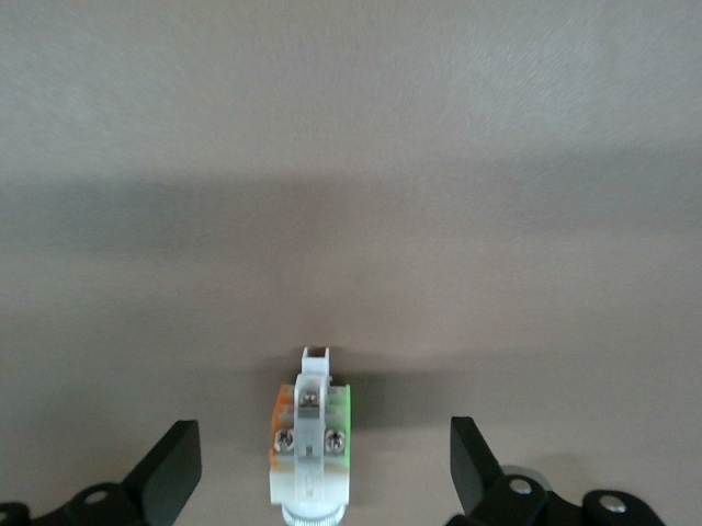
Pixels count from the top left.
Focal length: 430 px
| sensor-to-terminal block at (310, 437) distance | 0.155 m. |
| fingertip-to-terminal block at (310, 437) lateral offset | Left: 0.006 m. |
